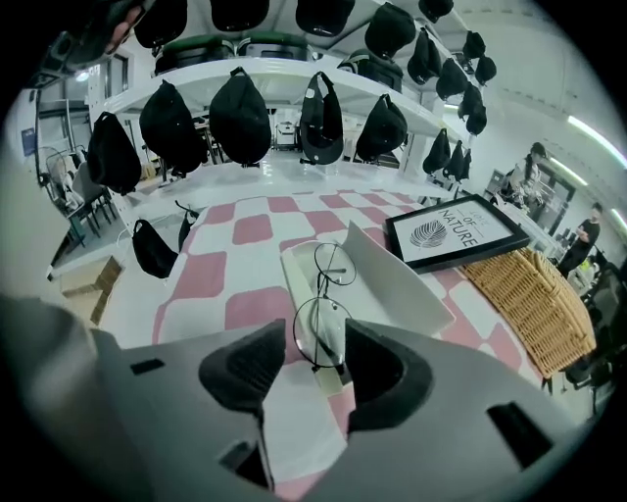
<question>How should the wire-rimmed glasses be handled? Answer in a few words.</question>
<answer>Gently, without bending the thin frame.</answer>
<question>does the pink-and-white checked cloth seen at (245, 226) sit further than 19 centimetres away from the lens
(yes/no)</question>
<answer>Yes</answer>
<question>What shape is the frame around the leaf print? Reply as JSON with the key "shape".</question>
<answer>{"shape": "rectangular"}</answer>
<question>Work out how far the point at (288, 165) is from the pink-and-white checked cloth seen at (245, 226). Report lengths in centimetres. Leave out the unit.</question>
<answer>62.1</answer>
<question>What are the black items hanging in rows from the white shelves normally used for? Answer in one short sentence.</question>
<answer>They are caps, worn on the head for shade or style.</answer>
